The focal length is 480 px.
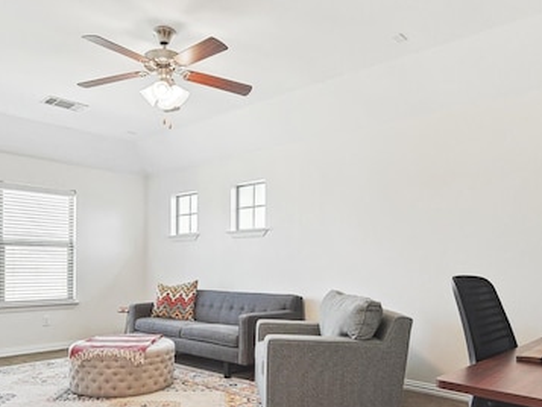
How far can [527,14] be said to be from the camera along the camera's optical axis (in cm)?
330

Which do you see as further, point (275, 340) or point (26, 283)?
point (26, 283)

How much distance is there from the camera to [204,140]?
238 inches

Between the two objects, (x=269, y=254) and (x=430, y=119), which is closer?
(x=430, y=119)

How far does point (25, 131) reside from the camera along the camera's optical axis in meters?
5.70

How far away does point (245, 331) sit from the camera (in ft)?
14.9

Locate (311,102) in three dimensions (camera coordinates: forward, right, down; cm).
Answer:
(481, 40, -97)

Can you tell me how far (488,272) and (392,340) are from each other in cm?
112

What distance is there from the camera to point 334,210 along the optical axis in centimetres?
499

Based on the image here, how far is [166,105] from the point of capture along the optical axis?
11.2 ft

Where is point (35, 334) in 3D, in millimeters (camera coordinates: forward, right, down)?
(5889, -2976, 1664)

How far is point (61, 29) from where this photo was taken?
3487 millimetres

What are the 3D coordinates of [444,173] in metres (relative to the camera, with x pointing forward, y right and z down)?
(4.27, 1.51, -0.25)

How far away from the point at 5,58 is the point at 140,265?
3.78m

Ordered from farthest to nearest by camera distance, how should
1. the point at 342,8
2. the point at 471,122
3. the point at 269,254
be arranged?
the point at 269,254 > the point at 471,122 > the point at 342,8

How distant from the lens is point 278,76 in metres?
4.38

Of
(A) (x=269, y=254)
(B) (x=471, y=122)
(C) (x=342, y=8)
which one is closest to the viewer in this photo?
(C) (x=342, y=8)

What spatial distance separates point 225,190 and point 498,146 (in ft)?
10.6

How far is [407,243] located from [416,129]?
1038 millimetres

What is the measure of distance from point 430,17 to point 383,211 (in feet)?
5.99

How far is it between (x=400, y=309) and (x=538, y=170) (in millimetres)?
1619

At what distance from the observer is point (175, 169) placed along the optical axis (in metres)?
6.80

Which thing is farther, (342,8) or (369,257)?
(369,257)
